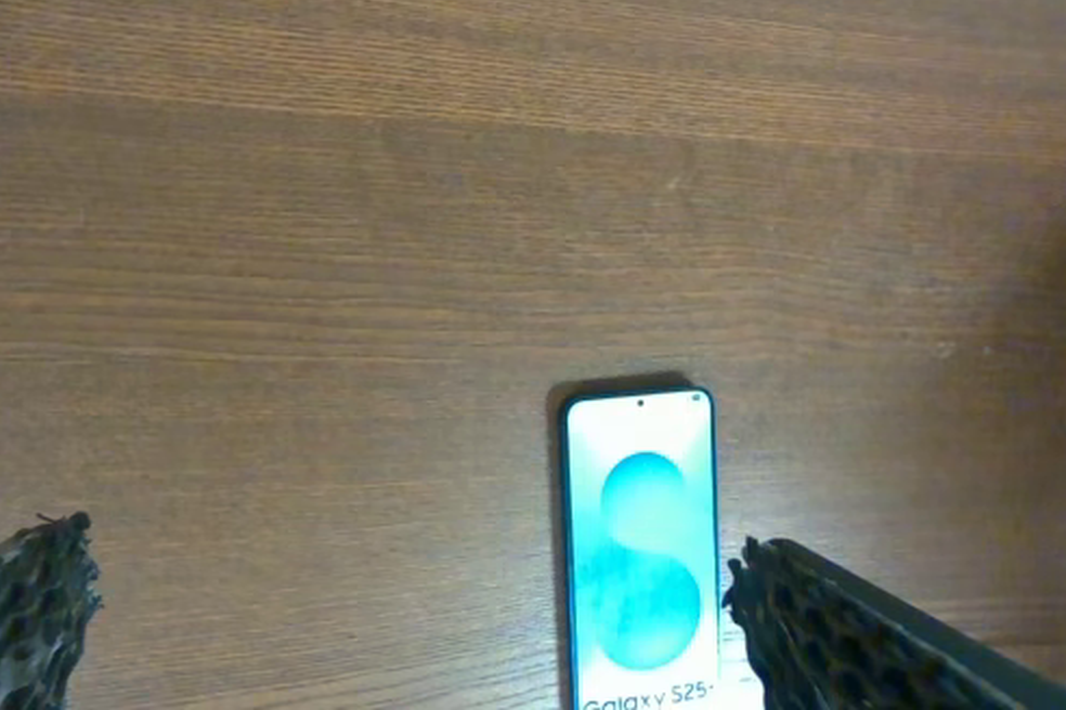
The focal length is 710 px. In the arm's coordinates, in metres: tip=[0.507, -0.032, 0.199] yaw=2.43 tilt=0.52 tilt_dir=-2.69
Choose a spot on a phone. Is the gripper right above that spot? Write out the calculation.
Phone: at (635, 436)
Going straight down, the gripper lands at: (316, 409)
Gap right in the image ~ 0.144 m
Gap up in the image ~ -0.013 m
Image right, in the arm's axes = (cos(yaw), sin(yaw)) = (cos(2.43), sin(2.43)) = (-0.757, 0.653)
Image up, in the arm's axes = (-sin(yaw), cos(yaw)) = (-0.653, -0.757)
Move = gap right * image right + gap up * image up = 0.144 * (-0.757, 0.653) + (-0.013) * (-0.653, -0.757) = (-0.101, 0.104) m
Goal = tip + move = (0.507, -0.032) + (-0.101, 0.104) = (0.406, 0.072) m
Length of the move = sqrt((-0.101)**2 + 0.104**2) = 0.145 m
Lined up (within 0.02 m)? 0.145 >= 0.02, so no
